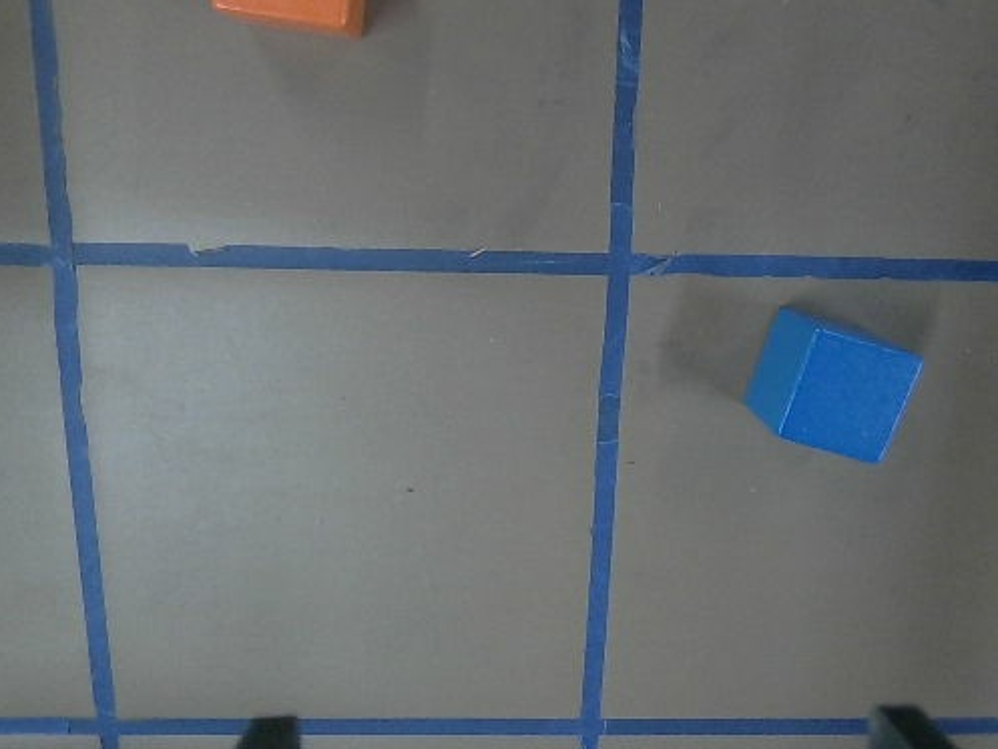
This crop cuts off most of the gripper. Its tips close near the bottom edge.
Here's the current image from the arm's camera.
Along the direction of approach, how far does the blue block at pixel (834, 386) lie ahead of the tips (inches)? 9.0in
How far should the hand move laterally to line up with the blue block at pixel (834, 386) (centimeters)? Right 12.0cm
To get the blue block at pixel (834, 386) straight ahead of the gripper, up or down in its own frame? Up
